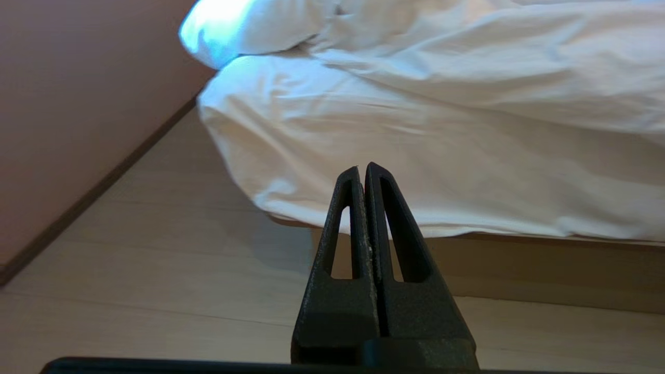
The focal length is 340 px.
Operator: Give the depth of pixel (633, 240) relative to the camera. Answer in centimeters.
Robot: Somewhere near 56.4 cm.
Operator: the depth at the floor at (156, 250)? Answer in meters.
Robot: Looks like 0.996 m.
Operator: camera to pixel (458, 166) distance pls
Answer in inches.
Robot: I'd say 21.9 in.
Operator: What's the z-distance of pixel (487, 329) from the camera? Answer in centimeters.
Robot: Roughly 78.1 cm from the viewpoint.
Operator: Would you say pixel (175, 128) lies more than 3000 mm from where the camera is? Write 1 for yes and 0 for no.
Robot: 0
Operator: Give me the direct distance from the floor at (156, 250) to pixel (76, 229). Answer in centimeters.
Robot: The distance is about 31.5 cm.
